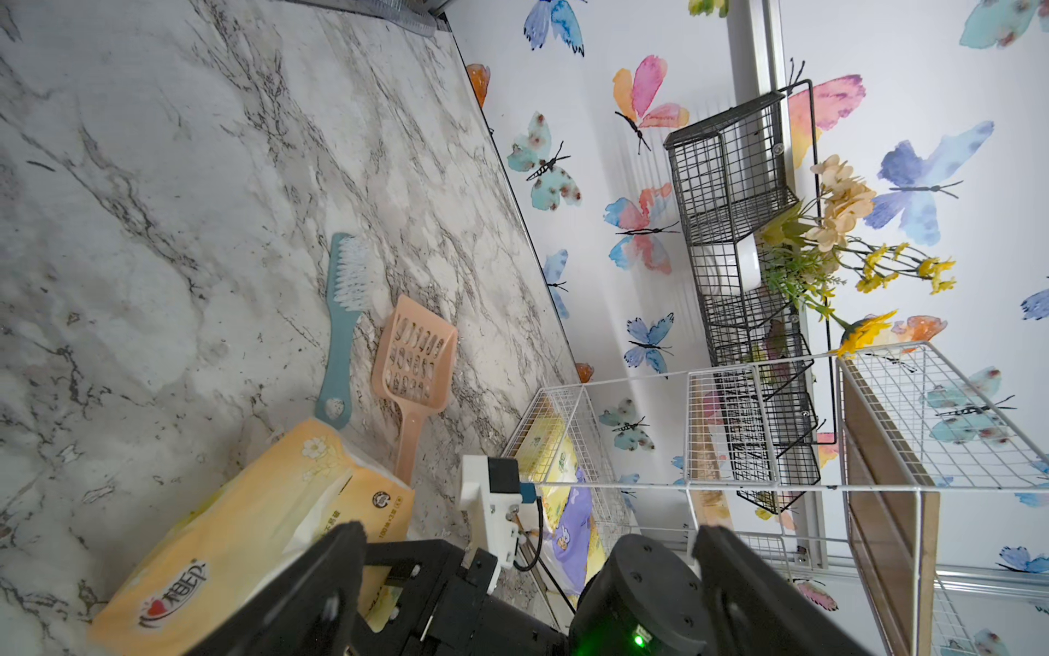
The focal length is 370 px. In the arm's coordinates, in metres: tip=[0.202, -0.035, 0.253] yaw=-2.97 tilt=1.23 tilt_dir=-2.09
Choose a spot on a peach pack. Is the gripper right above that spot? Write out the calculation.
Peach pack: pixel (250, 528)
Going straight down, the gripper lands at: (148, 508)
Offset right in the image ≈ 0.022 m
Offset up in the image ≈ -0.008 m
Image right, in the arm's axes = (cos(yaw), sin(yaw)) = (cos(-2.97), sin(-2.97)) = (-0.985, -0.171)
Image up, in the arm's axes = (-sin(yaw), cos(yaw)) = (0.171, -0.985)
Move = offset right × image right + offset up × image up = 0.022 × (-0.985, -0.171) + (-0.008) × (0.171, -0.985) = (-0.023, 0.004) m
New position = tip + move = (0.202, -0.035) + (-0.023, 0.004) = (0.179, -0.031) m
Distance to move = √((-0.023)² + 0.004²) = 0.023 m
Lined up (within 0.02 m)? 0.023 ≥ 0.02, so no
